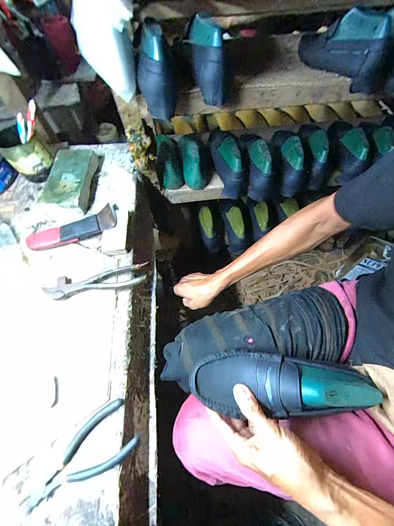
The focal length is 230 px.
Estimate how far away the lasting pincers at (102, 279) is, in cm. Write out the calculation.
Edges: (45, 293), (145, 273)
Actual span across the view ≈ 18.9 cm
Span in the image = sqrt((145 - 45)^2 + (293 - 273)^2) = 102 px
Depth = focal length * actual span / span in the image = 230 * 18.9 / 102 = 42.6 cm
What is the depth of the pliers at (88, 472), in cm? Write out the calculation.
Edges: (124, 403), (27, 511)
Actual span across the view ≈ 19.5 cm
Span in the image = sqrt((124 - 27)^2 + (511 - 403)^2) = 145 px
Depth = focal length * actual span / span in the image = 230 * 19.5 / 145 = 30.9 cm
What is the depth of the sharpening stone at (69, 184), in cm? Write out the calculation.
Edges: (79, 147), (63, 206)
Actual span across the view ≈ 14.6 cm
Span in the image = sqrt((79 - 63)^2 + (206 - 147)^2) = 61 px
Depth = focal length * actual span / span in the image = 230 * 14.6 / 61 = 55.0 cm
